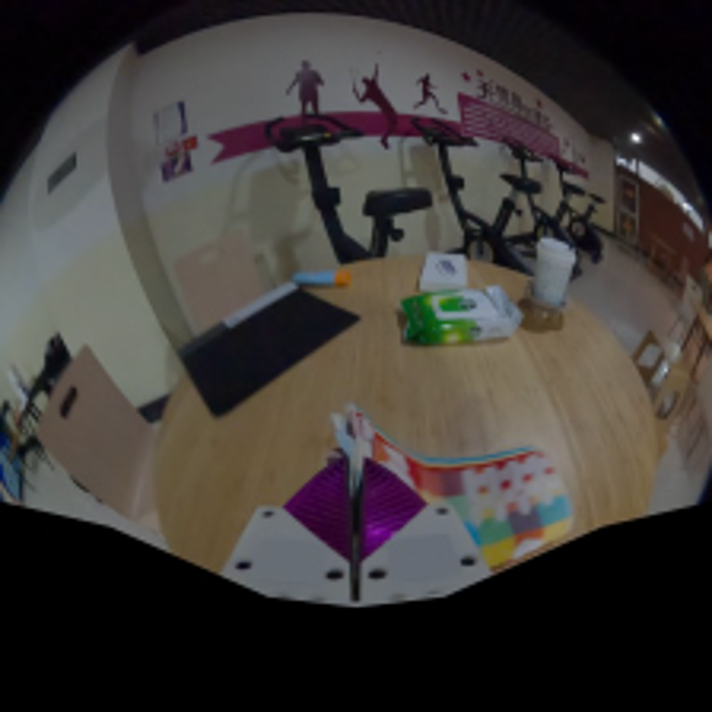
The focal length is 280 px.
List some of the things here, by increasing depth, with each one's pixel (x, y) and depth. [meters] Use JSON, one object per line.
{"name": "white paper cup", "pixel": [554, 262], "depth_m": 0.399}
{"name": "green wet wipes pack", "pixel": [462, 316], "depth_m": 0.443}
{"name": "black clipboard", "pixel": [252, 348], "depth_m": 0.494}
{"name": "white box", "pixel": [440, 271], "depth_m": 0.607}
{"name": "black exercise bike", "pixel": [319, 131], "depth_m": 1.174}
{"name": "black exercise bike", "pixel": [484, 239], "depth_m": 1.773}
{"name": "black exercise bike", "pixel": [545, 224], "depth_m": 2.240}

